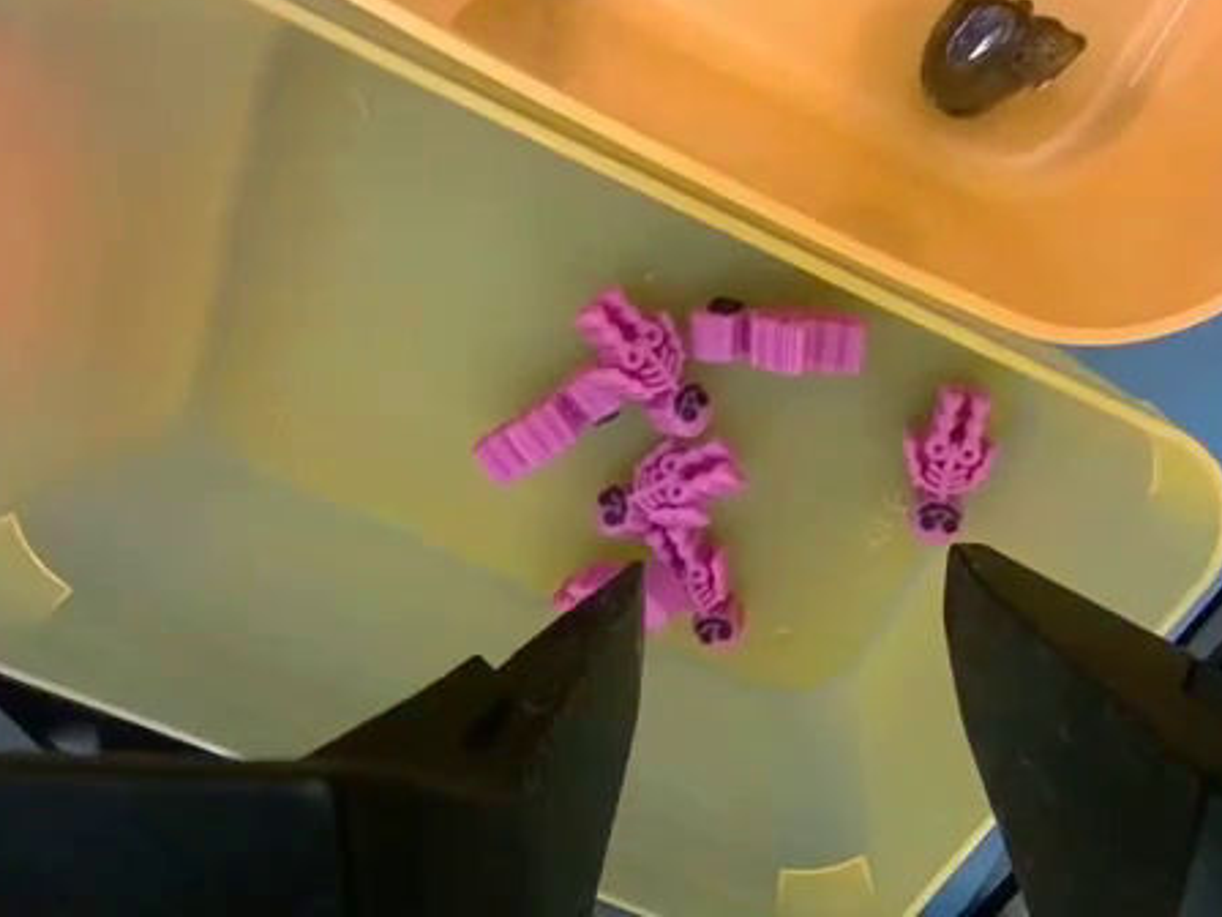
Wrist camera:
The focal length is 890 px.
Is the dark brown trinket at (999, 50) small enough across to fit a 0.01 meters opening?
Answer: no
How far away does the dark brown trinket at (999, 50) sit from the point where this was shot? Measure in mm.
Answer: 144 millimeters
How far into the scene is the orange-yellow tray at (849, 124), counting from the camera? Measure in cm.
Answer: 16.0 centimeters
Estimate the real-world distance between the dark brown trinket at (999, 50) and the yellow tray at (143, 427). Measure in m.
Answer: 0.185 meters
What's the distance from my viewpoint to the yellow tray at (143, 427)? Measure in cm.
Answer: 19.0 centimeters
